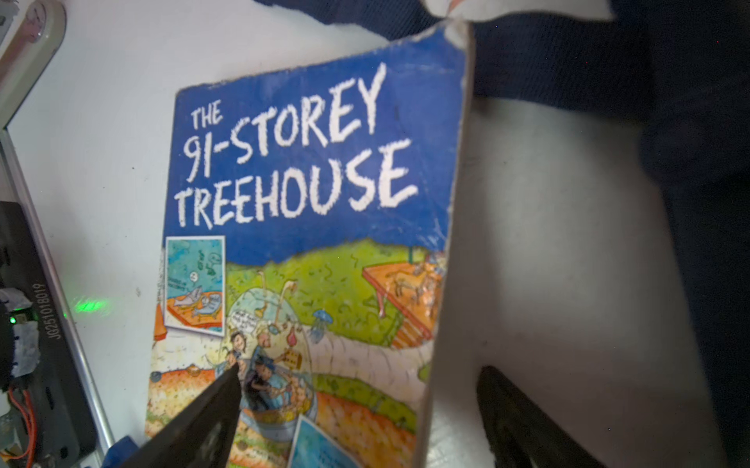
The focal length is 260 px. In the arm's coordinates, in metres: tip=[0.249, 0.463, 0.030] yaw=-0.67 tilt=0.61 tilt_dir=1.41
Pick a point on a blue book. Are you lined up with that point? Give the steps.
Blue book: at (309, 162)
Where the gripper would land if lowered vertically: (366, 383)
Gap right in the picture: about -0.014 m
Gap up in the picture: about 0.071 m
Picture right, in the arm's axes = (cos(yaw), sin(yaw)) = (cos(-0.67), sin(-0.67)) = (0.784, -0.621)
Picture up, in the arm's axes = (-sin(yaw), cos(yaw)) = (0.621, 0.784)
Move = gap right * picture right + gap up * picture up = -0.014 * (0.784, -0.621) + 0.071 * (0.621, 0.784) = (0.033, 0.064) m
New position = tip + move = (0.249, 0.463) + (0.033, 0.064) = (0.282, 0.527) m
Distance to move = sqrt(0.033^2 + 0.064^2) = 0.072 m
Lined up (within 0.02 m)? 0.072 >= 0.02, so no
